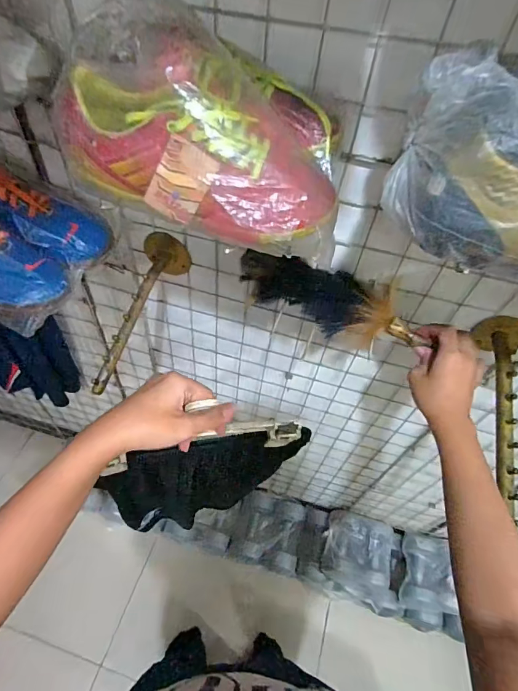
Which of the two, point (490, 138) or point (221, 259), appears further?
point (221, 259)

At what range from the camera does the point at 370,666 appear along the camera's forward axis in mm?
1053

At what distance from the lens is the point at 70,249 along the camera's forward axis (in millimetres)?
487

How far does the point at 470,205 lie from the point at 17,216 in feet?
1.566

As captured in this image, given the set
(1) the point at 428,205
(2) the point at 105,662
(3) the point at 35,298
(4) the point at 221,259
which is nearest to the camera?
(1) the point at 428,205

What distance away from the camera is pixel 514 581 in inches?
13.11

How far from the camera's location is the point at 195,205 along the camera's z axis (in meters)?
0.336

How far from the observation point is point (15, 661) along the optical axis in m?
0.982

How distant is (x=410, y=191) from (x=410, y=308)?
11.45 inches

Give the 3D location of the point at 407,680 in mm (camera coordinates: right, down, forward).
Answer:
(411, 937, 1012)

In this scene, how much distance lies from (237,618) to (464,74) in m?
1.350

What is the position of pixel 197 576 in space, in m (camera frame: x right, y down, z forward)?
(-0.198, 0.735, 1.156)

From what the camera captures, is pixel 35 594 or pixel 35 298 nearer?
pixel 35 298

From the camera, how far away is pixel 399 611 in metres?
1.088

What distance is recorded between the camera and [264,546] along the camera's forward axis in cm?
119.8

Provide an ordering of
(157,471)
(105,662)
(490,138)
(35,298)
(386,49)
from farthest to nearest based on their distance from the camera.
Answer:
1. (105,662)
2. (157,471)
3. (35,298)
4. (386,49)
5. (490,138)

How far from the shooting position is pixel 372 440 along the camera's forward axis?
88.3 cm

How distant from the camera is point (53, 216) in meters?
0.498

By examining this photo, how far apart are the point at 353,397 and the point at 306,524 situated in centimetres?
64.0

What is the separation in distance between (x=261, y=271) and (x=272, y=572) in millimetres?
1038

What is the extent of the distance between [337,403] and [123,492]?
466 mm

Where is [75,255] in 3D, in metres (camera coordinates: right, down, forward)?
(-0.226, -0.105, 0.491)
